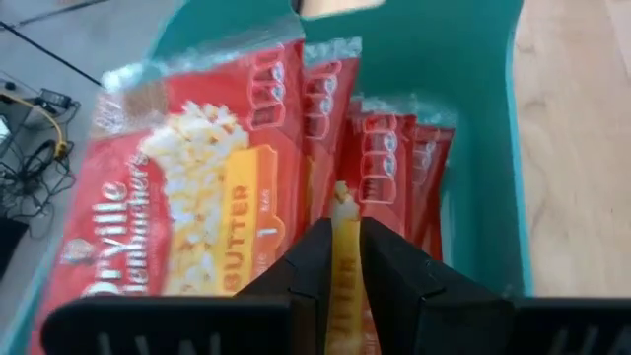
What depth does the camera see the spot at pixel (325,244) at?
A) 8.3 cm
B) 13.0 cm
A)
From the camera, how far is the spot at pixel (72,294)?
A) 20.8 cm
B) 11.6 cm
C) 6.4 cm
B)
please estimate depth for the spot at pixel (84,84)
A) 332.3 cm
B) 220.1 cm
B)
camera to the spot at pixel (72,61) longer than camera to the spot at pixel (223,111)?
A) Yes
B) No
A)
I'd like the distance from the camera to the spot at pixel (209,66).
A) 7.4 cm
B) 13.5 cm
B)
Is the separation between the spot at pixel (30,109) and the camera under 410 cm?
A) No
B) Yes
B)
